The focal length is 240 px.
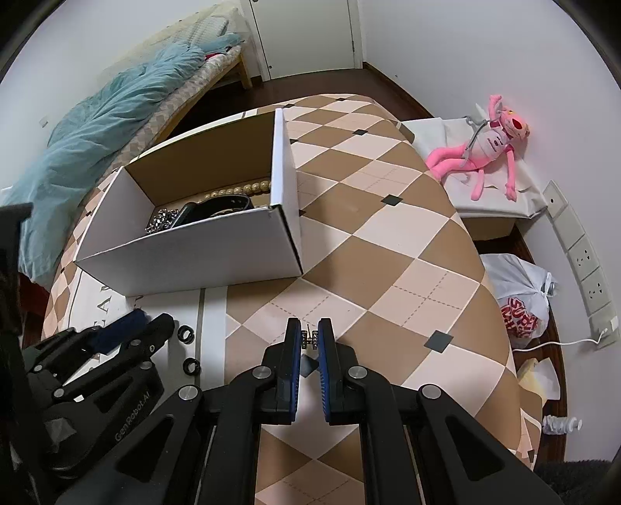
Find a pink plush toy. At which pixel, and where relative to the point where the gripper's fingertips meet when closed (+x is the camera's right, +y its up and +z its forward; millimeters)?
[485,152], offset (499, 353, 354)

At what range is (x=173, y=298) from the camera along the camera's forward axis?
0.17 m

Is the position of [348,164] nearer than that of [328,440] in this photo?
No

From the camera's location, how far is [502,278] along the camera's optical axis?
1.437ft

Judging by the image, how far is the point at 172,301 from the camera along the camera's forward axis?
6.80 inches

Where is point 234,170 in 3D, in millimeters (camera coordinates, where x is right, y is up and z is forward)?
(-73, 92, 214)

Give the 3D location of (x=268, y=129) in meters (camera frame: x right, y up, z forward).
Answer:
(-0.035, 0.116, 0.181)

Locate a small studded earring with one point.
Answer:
[310,337]

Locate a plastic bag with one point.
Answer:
(520, 295)

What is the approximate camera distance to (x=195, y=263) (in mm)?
142

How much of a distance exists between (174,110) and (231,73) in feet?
5.10

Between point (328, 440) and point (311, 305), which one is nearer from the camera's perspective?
point (328, 440)

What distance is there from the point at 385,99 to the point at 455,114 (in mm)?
663

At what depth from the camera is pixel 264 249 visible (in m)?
0.14

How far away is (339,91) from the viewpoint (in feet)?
4.43

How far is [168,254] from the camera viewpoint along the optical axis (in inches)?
5.08

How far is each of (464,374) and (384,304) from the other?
0.07m

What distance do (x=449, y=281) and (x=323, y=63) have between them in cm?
234.0

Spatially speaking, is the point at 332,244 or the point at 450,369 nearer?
the point at 450,369

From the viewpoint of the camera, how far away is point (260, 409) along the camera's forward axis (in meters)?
0.06

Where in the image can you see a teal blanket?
(96,132)
